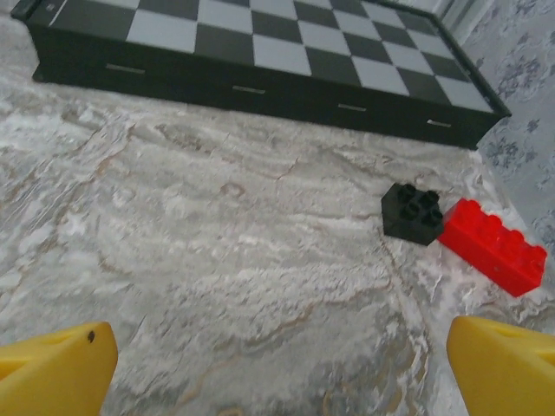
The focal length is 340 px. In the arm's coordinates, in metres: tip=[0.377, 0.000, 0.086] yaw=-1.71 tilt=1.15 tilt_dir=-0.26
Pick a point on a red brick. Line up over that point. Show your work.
Red brick: at (494, 245)
Going straight down, the gripper lands at: (242, 390)
Gap right in the image ≈ 0.155 m
Gap up in the image ≈ 0.085 m
Image right, in the arm's axes = (cos(yaw), sin(yaw)) = (cos(-1.71), sin(-1.71)) = (-0.139, -0.990)
Image up, in the arm's axes = (-sin(yaw), cos(yaw)) = (0.990, -0.139)
Move = gap right × image right + gap up × image up = 0.155 × (-0.139, -0.990) + 0.085 × (0.990, -0.139) = (0.063, -0.165) m
Target = tip + move = (0.377, 0.000) + (0.063, -0.165) = (0.440, -0.165) m
Length of the move = √(0.063² + (-0.165)²) = 0.177 m
Lined up already (within 0.02 m)? 0.177 ≥ 0.02, so no
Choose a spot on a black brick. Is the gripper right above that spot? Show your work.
Black brick: at (414, 214)
Going straight down, the gripper lands at: (242, 390)
Gap right in the image ≈ 0.099 m
Gap up in the image ≈ 0.097 m
Image right, in the arm's axes = (cos(yaw), sin(yaw)) = (cos(-1.71), sin(-1.71)) = (-0.139, -0.990)
Image up, in the arm's axes = (-sin(yaw), cos(yaw)) = (0.990, -0.139)
Move = gap right × image right + gap up × image up = 0.099 × (-0.139, -0.990) + 0.097 × (0.990, -0.139) = (0.082, -0.111) m
Target = tip + move = (0.377, 0.000) + (0.082, -0.111) = (0.459, -0.111) m
Length of the move = √(0.082² + (-0.111)²) = 0.138 m
Lined up (within 0.02 m)? 0.138 ≥ 0.02, so no
